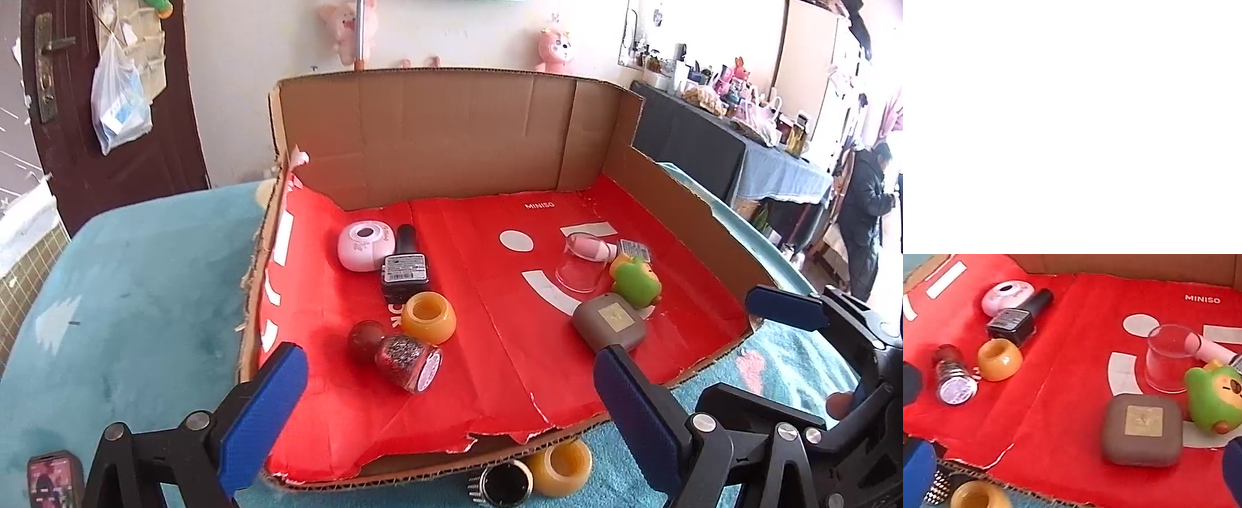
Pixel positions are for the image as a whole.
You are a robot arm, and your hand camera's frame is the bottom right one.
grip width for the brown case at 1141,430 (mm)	47
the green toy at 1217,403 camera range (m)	0.192
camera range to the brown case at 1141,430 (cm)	19.9
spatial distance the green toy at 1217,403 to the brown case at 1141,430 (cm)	4.8
